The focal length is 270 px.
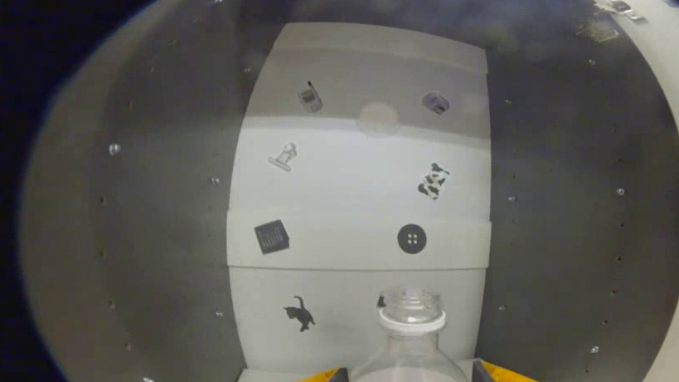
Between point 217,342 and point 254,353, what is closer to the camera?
point 217,342

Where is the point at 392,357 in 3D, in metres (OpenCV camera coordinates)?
(0.019, 0.083, 0.094)

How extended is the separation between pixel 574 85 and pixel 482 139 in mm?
195

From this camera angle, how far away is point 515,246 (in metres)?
0.268

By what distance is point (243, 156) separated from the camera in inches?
13.69

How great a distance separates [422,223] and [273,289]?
0.221m

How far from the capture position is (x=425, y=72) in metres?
0.387

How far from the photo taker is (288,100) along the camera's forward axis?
1.203 feet

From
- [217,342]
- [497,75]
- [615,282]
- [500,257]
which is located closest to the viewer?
[615,282]

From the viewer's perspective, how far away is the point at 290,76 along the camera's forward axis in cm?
37.4

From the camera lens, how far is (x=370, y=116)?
1.200 feet

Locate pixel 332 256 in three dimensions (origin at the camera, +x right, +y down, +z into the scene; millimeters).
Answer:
(-10, 92, 324)

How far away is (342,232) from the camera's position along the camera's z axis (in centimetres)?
33.1

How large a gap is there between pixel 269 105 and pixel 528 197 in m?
0.374

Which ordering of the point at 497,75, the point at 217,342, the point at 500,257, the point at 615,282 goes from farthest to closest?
the point at 497,75 > the point at 500,257 > the point at 217,342 > the point at 615,282

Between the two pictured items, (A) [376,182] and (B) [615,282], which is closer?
(B) [615,282]

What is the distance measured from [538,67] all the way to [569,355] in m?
0.392

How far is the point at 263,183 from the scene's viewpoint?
1.121 feet

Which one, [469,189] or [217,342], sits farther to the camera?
[469,189]

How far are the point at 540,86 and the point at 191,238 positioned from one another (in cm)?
43.7

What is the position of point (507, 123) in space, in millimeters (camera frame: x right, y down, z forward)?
(229, -123, 314)

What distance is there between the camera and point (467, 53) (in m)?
0.400

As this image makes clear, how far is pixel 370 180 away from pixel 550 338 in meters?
0.309
